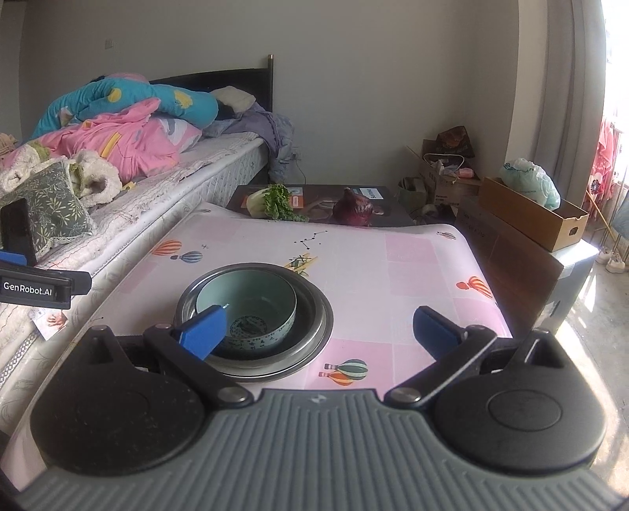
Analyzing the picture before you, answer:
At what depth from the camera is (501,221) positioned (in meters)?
0.929

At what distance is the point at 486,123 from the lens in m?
1.445

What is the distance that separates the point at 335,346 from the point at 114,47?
8.875 feet

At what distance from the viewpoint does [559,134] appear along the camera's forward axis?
1048 mm

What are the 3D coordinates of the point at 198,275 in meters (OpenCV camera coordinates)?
(-0.204, 0.062, 0.472)

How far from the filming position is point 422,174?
1.868 meters

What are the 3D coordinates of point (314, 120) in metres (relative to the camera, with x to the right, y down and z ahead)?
(-0.022, -0.801, 1.870)

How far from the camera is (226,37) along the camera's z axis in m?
1.605

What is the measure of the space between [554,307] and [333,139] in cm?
164.8

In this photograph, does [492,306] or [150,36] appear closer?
[492,306]

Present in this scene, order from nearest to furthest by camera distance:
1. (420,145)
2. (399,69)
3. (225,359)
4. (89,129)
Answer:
(225,359), (89,129), (399,69), (420,145)

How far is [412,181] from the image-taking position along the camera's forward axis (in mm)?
1852

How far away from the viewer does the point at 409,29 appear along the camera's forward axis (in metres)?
1.498

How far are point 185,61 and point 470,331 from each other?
2303mm

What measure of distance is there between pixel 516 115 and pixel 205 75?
1.944m

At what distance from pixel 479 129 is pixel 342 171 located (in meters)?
0.980

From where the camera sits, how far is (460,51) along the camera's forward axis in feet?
4.954

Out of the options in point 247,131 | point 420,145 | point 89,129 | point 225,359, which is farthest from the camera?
point 420,145

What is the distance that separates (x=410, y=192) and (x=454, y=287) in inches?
53.07

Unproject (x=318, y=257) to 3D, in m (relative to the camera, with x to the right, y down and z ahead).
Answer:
(0.001, 0.033, 0.537)

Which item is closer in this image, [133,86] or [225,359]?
[225,359]

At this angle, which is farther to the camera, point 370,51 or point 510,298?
point 370,51

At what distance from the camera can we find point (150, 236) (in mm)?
677
